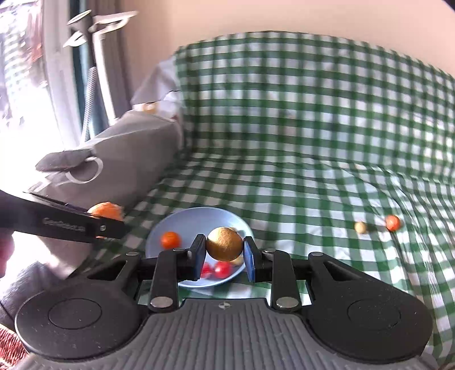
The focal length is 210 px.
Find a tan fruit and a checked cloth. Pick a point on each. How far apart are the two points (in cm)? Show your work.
Tan fruit: pixel (225, 244), depth ≈ 13.1 cm
Checked cloth: pixel (310, 135), depth ≈ 64.8 cm
Difference in the image plane ≈ 35.4 cm
Depth difference = 64.8 − 13.1 = 51.7 cm
Straight-line distance = √(difference in the image plane² + depth difference²) = √(35.4² + 51.7²) = 62.7 cm
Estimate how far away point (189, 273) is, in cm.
9.4
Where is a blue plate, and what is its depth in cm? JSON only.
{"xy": [188, 222], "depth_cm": 44.1}
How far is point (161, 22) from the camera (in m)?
0.745
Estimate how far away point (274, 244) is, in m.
0.397
